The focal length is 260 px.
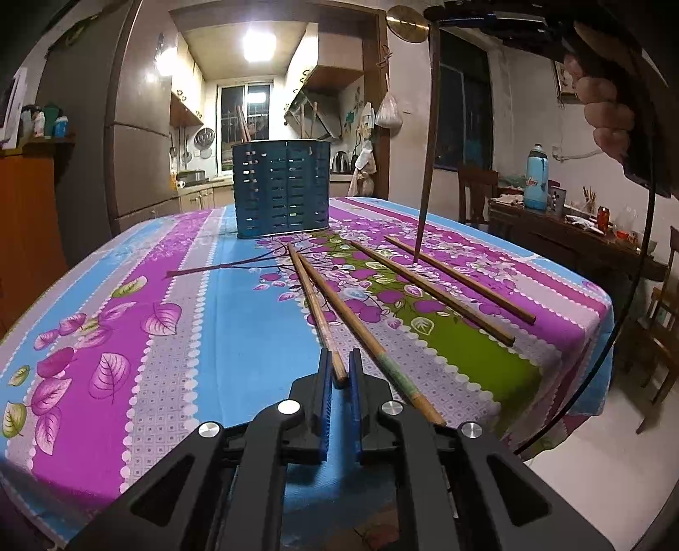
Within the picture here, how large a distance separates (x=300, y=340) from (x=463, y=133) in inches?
89.52

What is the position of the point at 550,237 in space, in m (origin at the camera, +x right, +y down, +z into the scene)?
(0.825, -0.200, 0.757)

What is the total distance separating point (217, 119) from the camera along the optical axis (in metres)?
2.721

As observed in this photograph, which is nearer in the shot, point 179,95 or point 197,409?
point 197,409

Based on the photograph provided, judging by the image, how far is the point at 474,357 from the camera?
0.136m

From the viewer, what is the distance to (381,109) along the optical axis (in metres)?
1.337

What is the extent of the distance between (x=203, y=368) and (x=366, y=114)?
182.0 cm

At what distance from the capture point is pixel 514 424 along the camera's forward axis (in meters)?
0.103

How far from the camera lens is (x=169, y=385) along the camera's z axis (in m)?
0.111

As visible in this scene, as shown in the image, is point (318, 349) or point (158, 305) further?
point (158, 305)

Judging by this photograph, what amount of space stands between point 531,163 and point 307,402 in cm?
146.5

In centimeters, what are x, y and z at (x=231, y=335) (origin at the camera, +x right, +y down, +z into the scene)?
(-6.8, 3.0, 15.4)

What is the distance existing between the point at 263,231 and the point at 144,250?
0.209 meters

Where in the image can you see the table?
(106, 322)

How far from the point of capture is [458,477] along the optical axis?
0.055 m

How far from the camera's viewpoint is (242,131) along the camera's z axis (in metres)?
2.985

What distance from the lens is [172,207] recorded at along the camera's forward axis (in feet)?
3.706

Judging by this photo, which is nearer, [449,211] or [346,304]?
[346,304]
